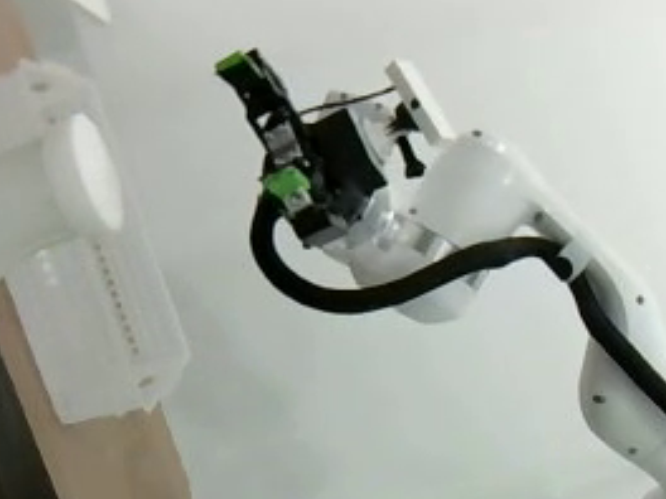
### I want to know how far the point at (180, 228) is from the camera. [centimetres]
I'd say 149 centimeters.

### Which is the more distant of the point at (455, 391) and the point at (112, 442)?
It would be the point at (455, 391).

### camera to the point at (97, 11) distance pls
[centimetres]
I'd say 134 centimeters.

